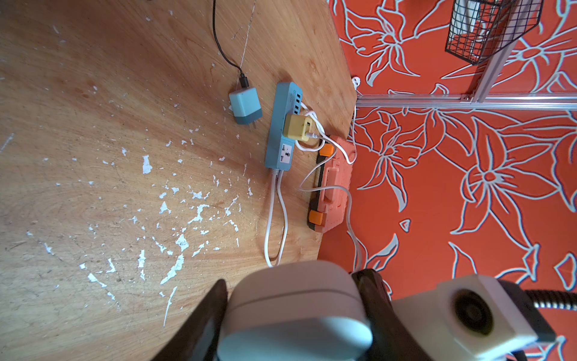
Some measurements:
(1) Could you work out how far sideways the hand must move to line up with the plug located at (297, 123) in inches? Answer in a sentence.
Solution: The left/right gap between the gripper fingers and the plug located at (297, 123) measures 0.4in right.
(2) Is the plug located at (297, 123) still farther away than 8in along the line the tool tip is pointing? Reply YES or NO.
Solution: YES
